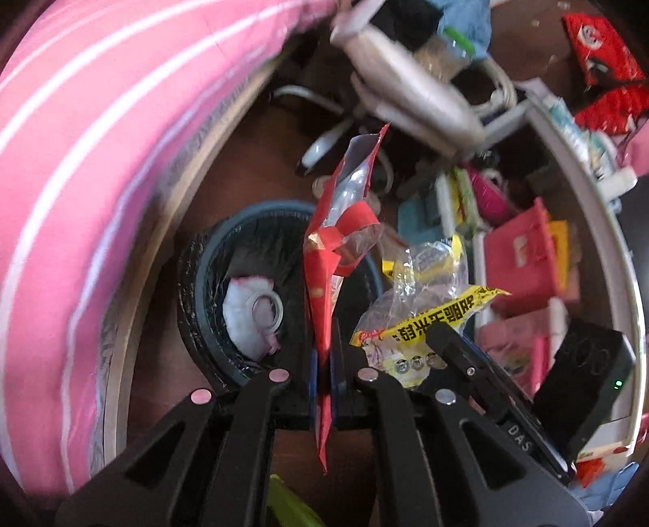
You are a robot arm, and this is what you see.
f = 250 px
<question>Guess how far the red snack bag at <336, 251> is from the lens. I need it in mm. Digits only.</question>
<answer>108</answer>
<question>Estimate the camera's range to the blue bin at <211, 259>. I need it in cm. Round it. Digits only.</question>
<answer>26</answer>
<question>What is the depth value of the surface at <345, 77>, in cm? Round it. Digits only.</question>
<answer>78</answer>
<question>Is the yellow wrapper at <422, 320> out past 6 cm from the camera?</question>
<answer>Yep.</answer>
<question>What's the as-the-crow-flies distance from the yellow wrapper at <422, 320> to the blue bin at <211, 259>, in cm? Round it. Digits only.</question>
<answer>22</answer>
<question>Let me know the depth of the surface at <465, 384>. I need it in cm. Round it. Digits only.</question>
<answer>12</answer>
